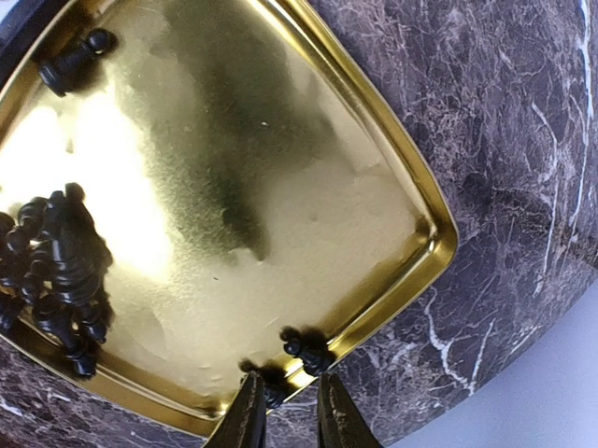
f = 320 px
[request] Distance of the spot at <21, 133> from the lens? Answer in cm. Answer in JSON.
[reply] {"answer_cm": 8.1}
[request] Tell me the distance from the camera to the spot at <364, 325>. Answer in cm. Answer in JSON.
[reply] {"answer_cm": 14.8}
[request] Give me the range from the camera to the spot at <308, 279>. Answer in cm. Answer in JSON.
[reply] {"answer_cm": 13.7}
